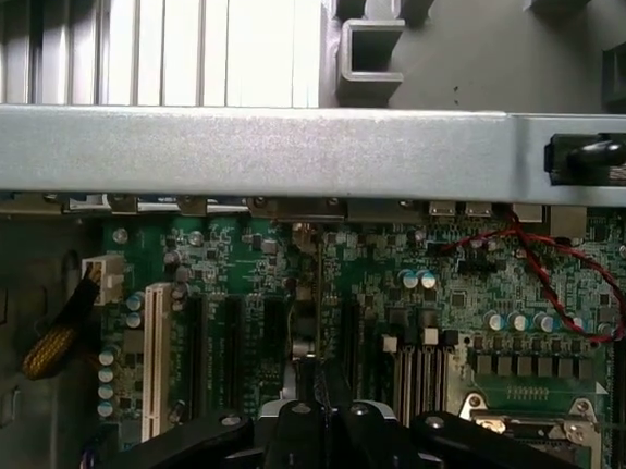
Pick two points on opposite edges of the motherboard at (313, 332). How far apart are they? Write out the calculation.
Actual span ~ 27.6 cm
Edge pixels: (102, 323), (612, 345)
Span in the image = sqrt((612 - 102)**2 + (345 - 323)**2) = 510 px
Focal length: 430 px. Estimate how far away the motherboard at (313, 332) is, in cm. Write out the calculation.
Distance = focal length * actual span / span in the image = 430 * 27.6 / 510 = 23.3 cm
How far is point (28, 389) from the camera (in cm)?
18.9
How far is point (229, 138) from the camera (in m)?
0.080
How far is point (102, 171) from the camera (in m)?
0.081
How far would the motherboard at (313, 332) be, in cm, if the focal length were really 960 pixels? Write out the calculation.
Distance = focal length * actual span / span in the image = 960 * 27.6 / 510 = 52.0 cm
